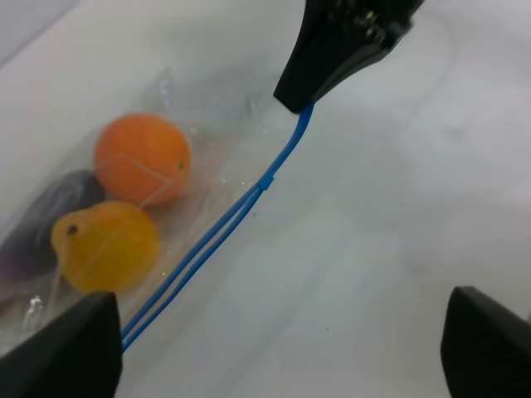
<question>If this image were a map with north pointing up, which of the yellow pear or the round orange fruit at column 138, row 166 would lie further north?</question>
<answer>The round orange fruit</answer>
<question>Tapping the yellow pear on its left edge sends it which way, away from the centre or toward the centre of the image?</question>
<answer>Toward the centre</answer>
